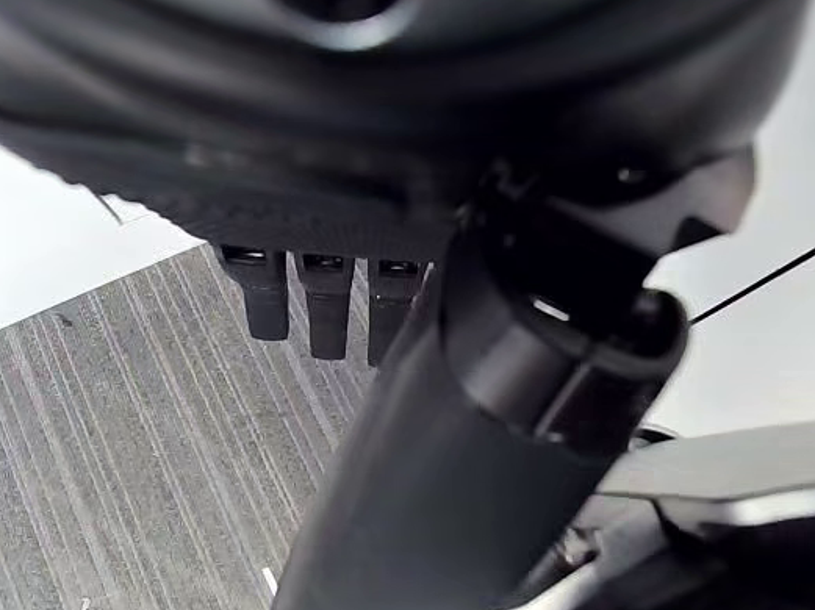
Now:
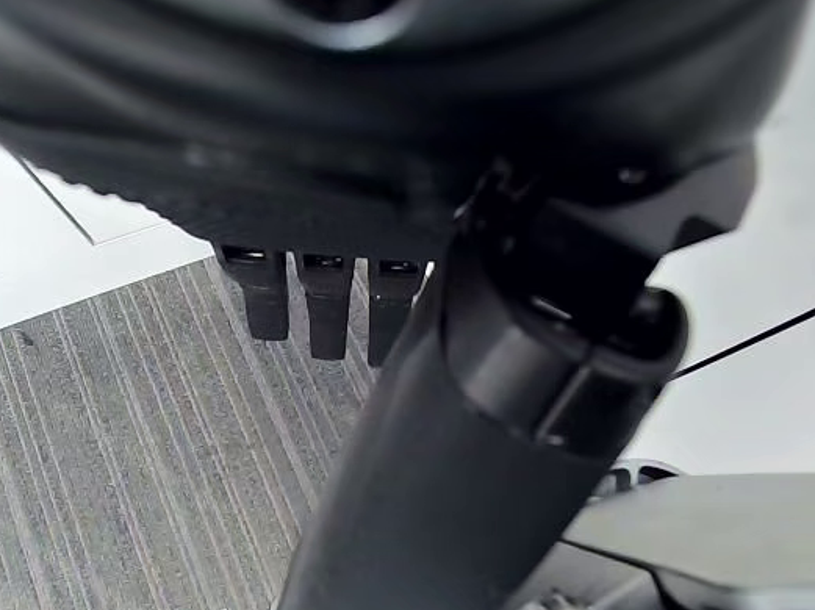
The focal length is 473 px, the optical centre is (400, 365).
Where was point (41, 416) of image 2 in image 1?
[85, 393]
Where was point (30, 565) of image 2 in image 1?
[84, 532]
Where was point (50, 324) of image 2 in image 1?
[86, 305]
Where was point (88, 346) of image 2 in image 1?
[123, 324]
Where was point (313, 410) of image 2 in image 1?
[341, 377]
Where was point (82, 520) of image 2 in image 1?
[129, 488]
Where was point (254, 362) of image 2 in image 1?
hidden
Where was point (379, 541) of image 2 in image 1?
on the gripper
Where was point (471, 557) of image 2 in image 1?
on the gripper
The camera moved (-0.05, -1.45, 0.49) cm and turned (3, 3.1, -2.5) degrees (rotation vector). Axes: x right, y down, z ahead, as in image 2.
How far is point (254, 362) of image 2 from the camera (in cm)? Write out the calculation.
Same point in image 1: hidden, so can't triangulate
Depth by eye ≈ 66.3 cm
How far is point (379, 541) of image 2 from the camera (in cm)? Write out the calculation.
Same point in image 1: it moves with the camera, so can't triangulate
Depth by eye ≈ 6.7 cm
